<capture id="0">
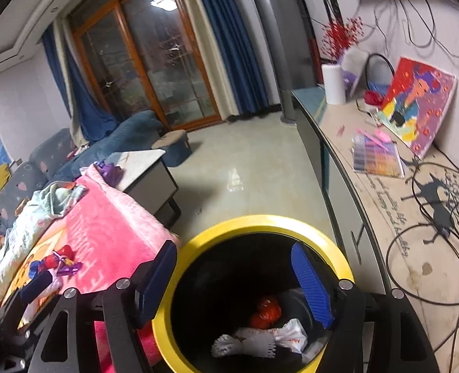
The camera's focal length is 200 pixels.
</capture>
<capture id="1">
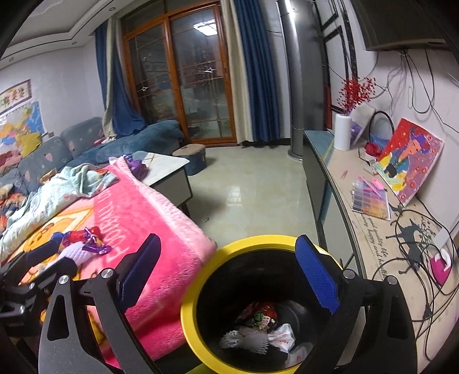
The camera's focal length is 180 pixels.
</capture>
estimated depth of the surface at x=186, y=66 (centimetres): 202.3
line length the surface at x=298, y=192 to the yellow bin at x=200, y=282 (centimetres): 119.4
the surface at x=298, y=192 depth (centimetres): 129.9
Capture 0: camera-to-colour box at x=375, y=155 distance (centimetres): 40.3
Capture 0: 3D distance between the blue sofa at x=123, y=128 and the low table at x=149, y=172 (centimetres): 130.2
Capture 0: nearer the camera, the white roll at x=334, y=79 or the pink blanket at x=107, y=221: pink blanket
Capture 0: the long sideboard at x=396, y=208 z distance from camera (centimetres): 30.1
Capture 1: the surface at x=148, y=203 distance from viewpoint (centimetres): 40.1
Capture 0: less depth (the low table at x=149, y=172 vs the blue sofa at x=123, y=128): low table
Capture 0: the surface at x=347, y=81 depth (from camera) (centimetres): 76.5
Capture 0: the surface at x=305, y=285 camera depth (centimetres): 8.5
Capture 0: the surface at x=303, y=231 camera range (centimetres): 26.2
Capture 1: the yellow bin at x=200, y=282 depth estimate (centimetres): 27.2
